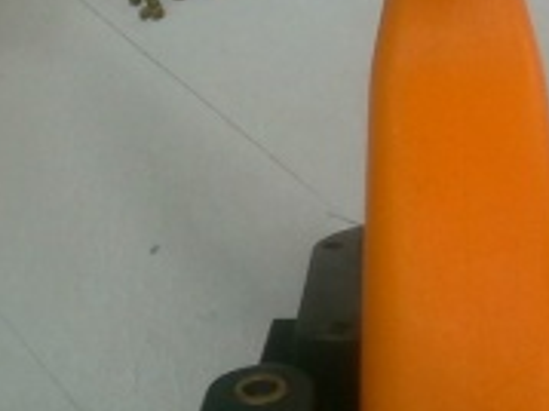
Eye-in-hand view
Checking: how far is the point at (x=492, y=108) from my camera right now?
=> 0.083 m.
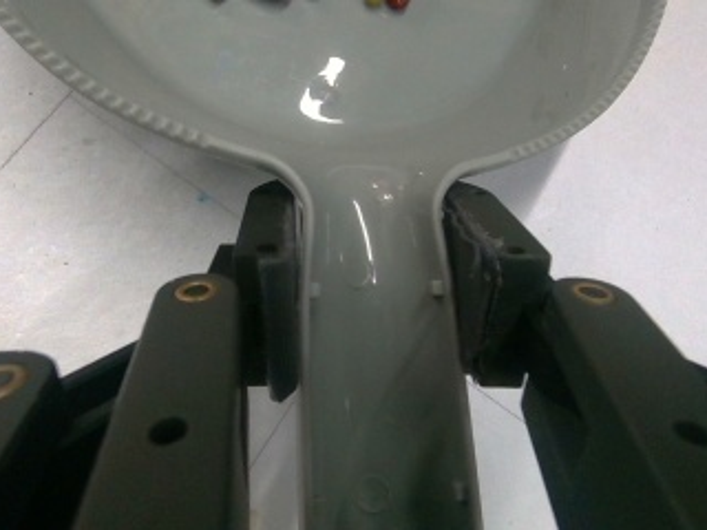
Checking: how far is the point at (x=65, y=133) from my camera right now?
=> 0.118 m.
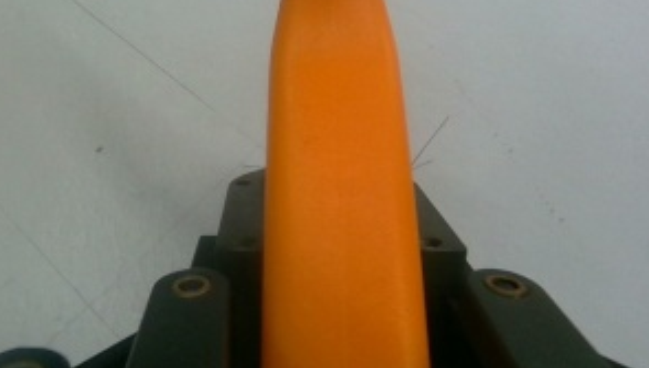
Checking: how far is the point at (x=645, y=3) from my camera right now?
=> 0.256 m.
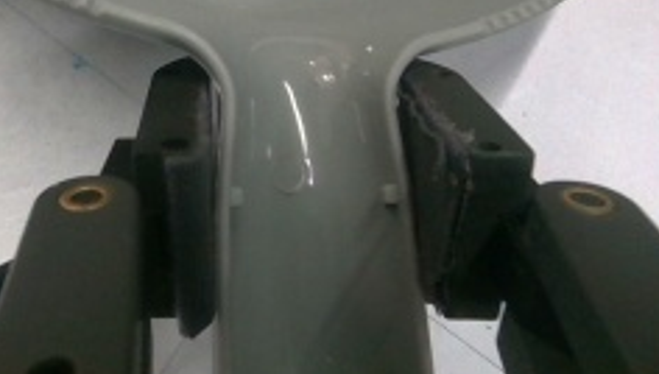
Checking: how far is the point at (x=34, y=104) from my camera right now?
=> 0.113 m.
